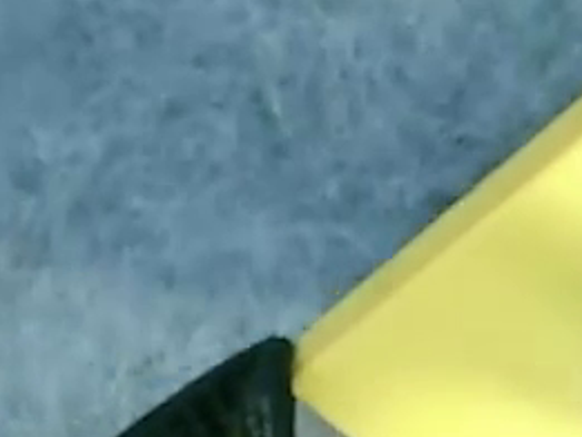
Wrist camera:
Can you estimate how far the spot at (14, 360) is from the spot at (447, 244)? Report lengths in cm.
6.8
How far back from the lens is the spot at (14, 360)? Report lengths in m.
0.143
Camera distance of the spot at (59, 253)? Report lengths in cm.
13.5
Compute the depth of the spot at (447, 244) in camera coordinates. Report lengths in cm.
10.6
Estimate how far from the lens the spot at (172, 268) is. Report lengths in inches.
5.3
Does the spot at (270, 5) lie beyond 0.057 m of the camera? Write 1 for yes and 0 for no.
1
